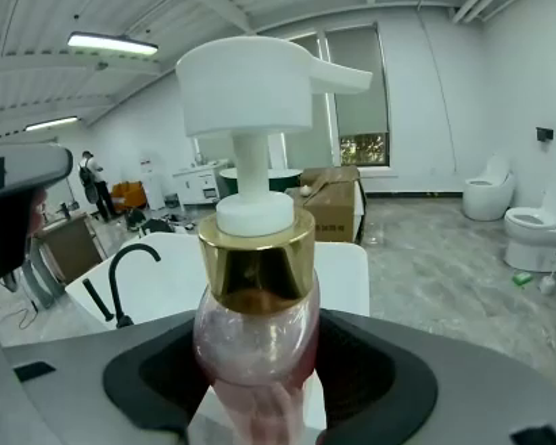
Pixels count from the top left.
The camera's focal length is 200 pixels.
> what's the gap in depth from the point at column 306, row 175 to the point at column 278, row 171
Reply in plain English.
Along the optical axis, the point at column 278, row 171 lies beyond the point at column 306, row 175 by 0.54 meters.
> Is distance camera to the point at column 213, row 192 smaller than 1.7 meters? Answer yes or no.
no
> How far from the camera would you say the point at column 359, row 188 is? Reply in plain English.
As far as I can tell, the point at column 359, row 188 is 1.62 meters from the camera.
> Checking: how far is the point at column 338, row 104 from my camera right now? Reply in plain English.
As far as I can tell, the point at column 338, row 104 is 2.57 meters from the camera.
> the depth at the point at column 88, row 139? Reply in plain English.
In camera coordinates, the point at column 88, row 139 has a depth of 4.29 meters.
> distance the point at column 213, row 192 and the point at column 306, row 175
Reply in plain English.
Between the point at column 213, row 192 and the point at column 306, row 175, the distance is 1.63 meters.
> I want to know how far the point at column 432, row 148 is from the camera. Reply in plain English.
In camera coordinates, the point at column 432, row 148 has a depth of 2.29 meters.
